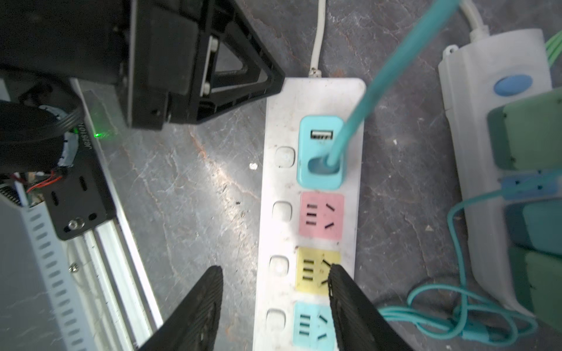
Direction to move the gripper sideways, away from the teal plug: left.
The white power strip at pixel column 279, row 182 reaches the teal plug at pixel column 320, row 152 after moving, by the camera's directions, 2 centimeters right, 2 centimeters up and 5 centimeters back.
